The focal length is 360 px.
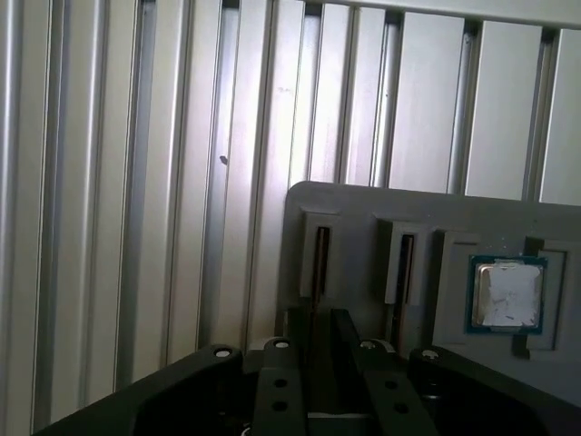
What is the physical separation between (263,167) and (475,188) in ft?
0.346

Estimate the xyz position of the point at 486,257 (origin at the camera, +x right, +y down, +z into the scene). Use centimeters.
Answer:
(8.9, 1.6, 16.3)

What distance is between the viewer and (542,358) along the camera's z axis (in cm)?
16.7

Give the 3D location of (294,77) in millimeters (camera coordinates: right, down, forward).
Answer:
(2, -70, 173)

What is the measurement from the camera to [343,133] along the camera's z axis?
0.176 m

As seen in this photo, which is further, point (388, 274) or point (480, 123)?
point (480, 123)

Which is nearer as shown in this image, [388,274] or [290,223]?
[388,274]

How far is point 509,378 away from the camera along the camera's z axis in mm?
94

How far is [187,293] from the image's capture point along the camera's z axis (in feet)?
0.588

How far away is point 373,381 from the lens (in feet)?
0.295

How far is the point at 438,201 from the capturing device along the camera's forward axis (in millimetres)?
170

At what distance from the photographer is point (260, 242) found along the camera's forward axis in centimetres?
17.8

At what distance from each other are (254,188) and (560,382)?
0.593ft

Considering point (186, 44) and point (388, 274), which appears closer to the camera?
point (388, 274)

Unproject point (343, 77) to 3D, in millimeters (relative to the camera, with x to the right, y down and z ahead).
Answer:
(25, -70, 174)

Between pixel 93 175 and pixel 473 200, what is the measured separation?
18.4 cm

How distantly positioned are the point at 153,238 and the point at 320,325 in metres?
0.092

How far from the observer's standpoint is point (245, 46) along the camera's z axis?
0.563ft

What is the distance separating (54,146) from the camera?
0.173m

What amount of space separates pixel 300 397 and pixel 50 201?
0.523 ft

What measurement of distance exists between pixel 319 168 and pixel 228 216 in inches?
1.99
